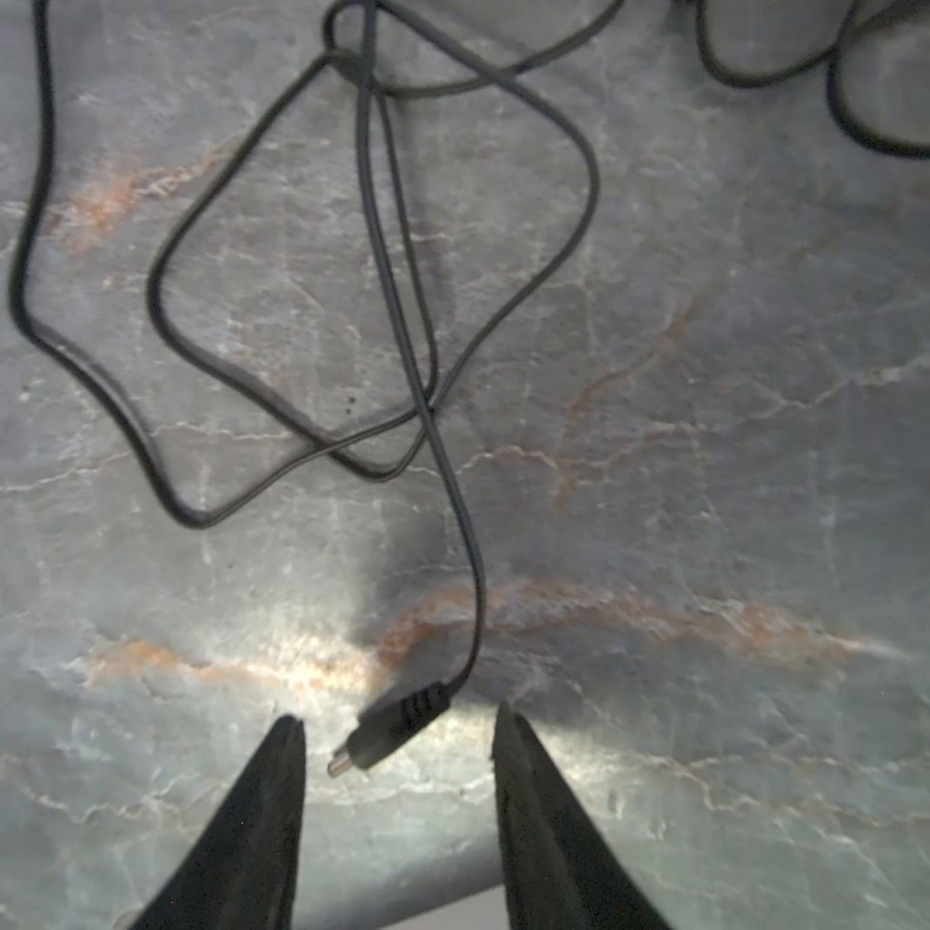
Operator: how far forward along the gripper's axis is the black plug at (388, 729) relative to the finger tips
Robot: About 0.016 m.
